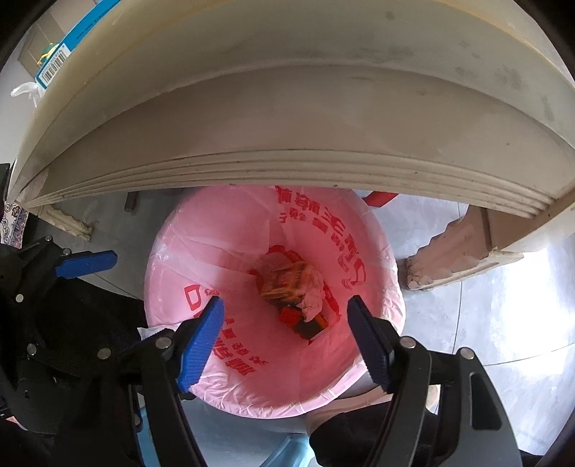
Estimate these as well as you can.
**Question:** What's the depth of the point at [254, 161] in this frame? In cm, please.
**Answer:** Looks like 10.4 cm.

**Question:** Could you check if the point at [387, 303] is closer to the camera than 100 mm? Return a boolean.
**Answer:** false

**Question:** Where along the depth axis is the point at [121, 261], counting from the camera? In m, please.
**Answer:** It's about 0.588 m away.

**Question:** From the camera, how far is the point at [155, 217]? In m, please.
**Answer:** Looks like 0.597 m.

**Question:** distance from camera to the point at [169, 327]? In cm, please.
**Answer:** Around 20.9 cm.

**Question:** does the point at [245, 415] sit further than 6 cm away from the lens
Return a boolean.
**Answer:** true

